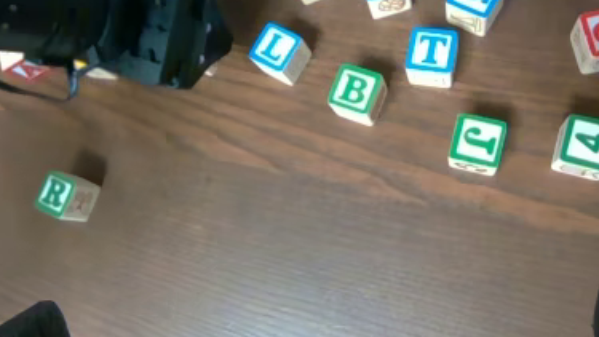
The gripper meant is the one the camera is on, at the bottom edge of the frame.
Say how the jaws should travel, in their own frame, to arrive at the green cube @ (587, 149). 6.2 in right, then 2.3 in down, then 7.9 in forward
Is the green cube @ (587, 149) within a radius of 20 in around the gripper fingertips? Yep
